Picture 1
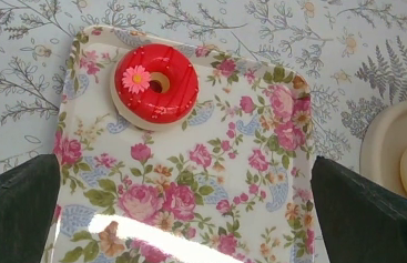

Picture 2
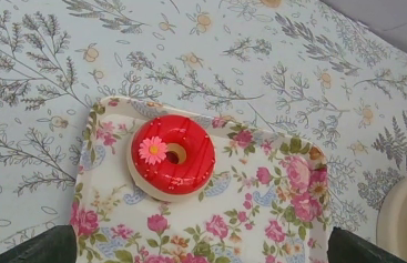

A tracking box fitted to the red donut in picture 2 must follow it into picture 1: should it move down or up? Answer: Up
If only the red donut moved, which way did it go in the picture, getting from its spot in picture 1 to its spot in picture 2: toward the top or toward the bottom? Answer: Toward the bottom
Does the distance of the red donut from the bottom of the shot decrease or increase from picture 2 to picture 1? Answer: Increase
